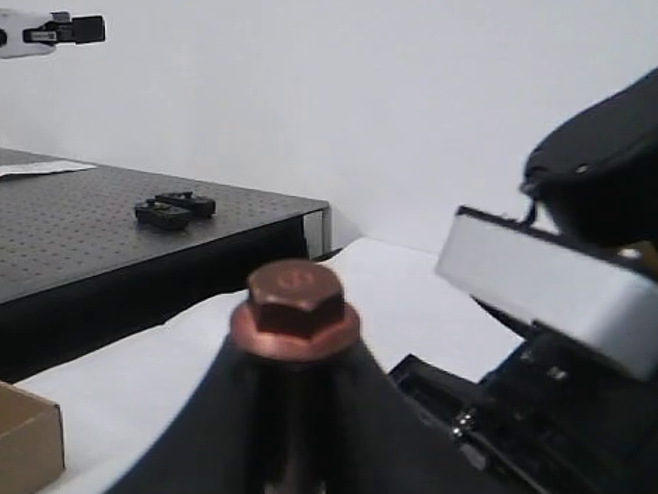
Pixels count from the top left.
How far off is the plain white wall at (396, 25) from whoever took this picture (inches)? about 34.9 inches
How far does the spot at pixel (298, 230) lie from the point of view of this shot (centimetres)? about 98.4 centimetres
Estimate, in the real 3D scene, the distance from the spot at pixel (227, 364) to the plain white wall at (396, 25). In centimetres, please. about 84.9 centimetres
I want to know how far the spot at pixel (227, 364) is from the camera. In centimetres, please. about 10.2 centimetres
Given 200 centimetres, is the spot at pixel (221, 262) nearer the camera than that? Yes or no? yes
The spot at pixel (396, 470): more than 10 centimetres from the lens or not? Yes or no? no
